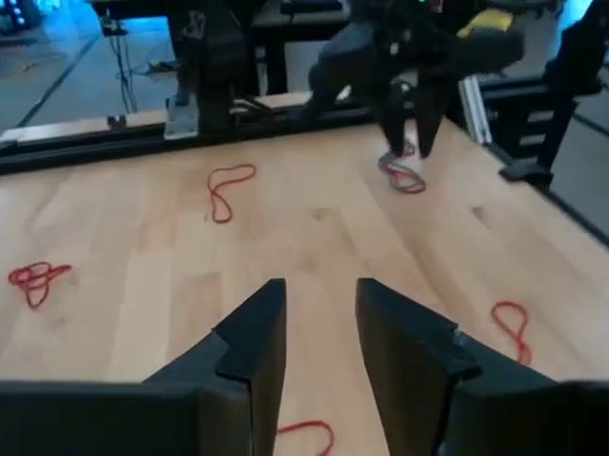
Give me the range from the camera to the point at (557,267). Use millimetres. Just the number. 390
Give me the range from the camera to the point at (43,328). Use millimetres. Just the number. 351
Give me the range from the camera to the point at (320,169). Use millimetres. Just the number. 553
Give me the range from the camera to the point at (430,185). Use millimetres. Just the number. 510
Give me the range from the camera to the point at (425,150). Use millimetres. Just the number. 386
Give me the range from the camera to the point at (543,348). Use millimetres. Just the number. 320
